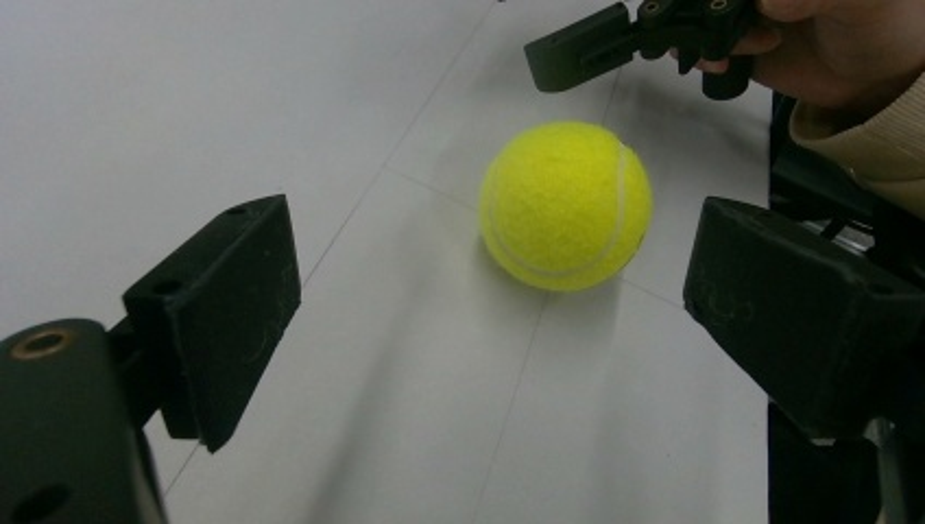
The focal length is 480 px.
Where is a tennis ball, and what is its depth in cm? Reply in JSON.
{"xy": [566, 193], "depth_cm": 16.1}
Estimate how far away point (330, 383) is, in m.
0.168
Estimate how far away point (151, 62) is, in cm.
22.1
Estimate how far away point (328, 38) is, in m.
0.258
